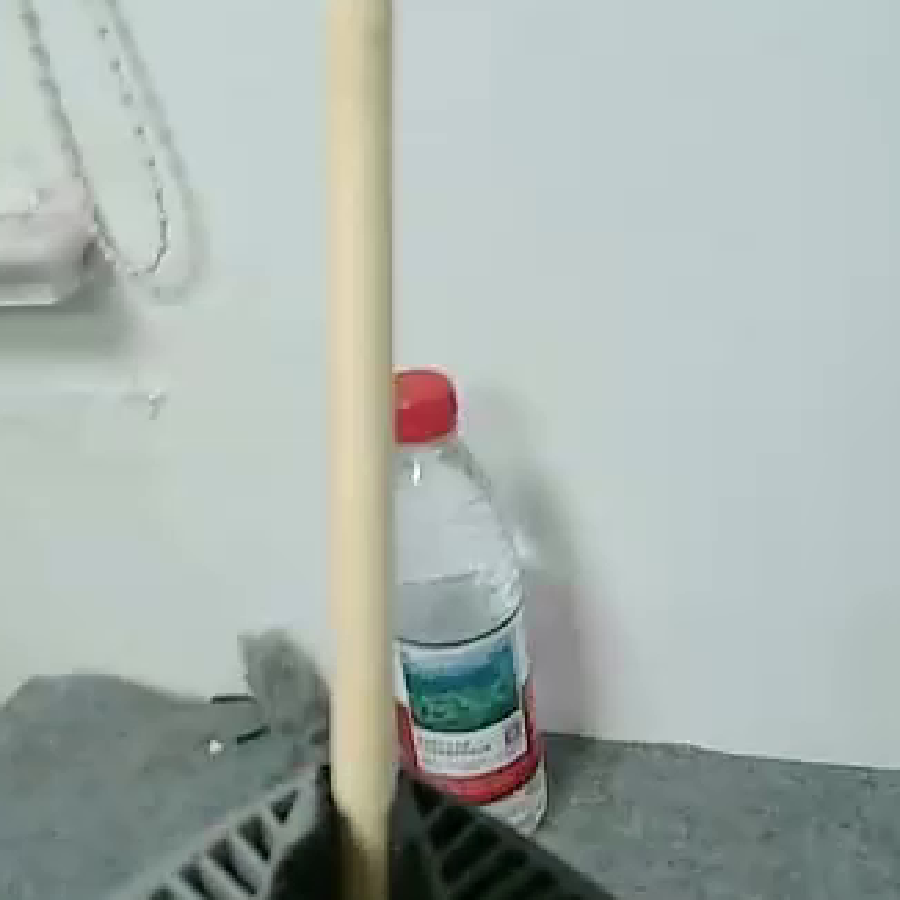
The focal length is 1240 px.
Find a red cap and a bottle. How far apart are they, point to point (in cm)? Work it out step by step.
Red cap: at (426, 407), depth: about 45.8 cm
Bottle: at (462, 683), depth: about 50.6 cm
Offset across the image: about 10.6 cm
Depth offset = 50.6 - 45.8 = 4.8 cm
Total distance = sqrt(offset across the image^2 + depth offset^2) = sqrt(10.6^2 + 4.8^2) = 11.6 cm
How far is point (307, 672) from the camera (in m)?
0.646
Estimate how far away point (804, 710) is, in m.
0.577
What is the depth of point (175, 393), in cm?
58.1
